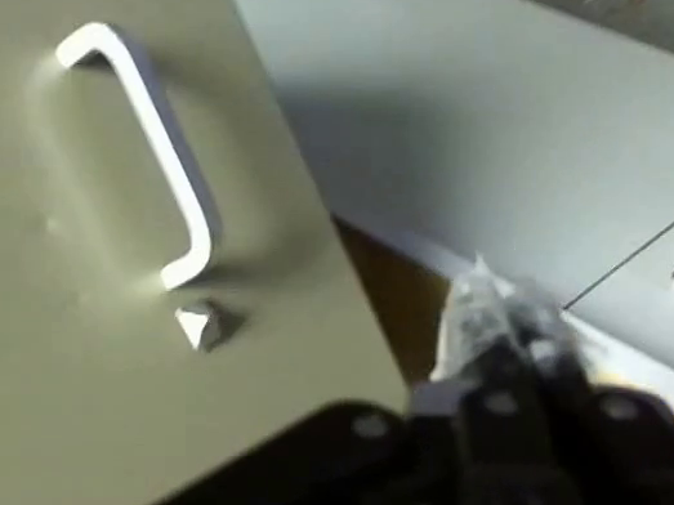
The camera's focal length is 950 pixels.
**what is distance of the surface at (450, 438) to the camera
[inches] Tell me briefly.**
The camera sees the surface at (450, 438) at a depth of 5 inches.

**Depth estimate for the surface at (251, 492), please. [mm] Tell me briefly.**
From where the picture was taken, the surface at (251, 492) is about 105 millimetres away.

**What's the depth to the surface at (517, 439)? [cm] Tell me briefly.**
The surface at (517, 439) is at a depth of 12 centimetres.

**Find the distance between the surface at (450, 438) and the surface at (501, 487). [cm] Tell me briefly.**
Taking depth into account, the surface at (450, 438) and the surface at (501, 487) are 3 centimetres apart.

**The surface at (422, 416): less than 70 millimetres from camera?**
No.

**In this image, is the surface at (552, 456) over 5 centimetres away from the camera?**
Yes.

